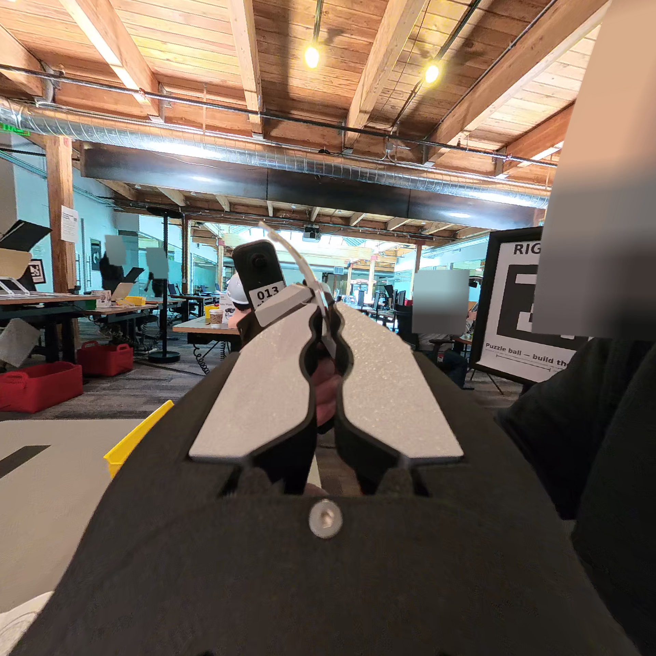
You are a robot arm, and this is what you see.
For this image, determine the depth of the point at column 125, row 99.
344.6 centimeters.
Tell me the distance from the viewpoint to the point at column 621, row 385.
28.9 centimeters.
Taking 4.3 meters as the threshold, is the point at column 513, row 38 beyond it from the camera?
No.
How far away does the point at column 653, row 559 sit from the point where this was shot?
20.5 centimeters.
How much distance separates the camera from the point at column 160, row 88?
342.6 centimeters.
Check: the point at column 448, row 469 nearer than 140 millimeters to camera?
Yes.
